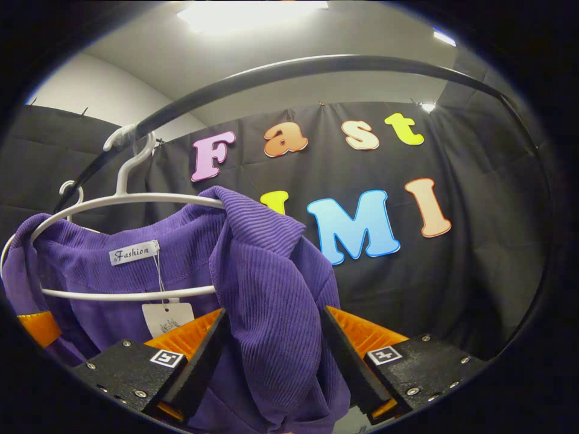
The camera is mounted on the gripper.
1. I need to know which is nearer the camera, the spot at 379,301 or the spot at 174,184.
The spot at 379,301
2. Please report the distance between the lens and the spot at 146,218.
0.856 m
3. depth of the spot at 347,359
0.076 m
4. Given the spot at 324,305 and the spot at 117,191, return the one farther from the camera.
The spot at 324,305
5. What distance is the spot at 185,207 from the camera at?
0.172 m
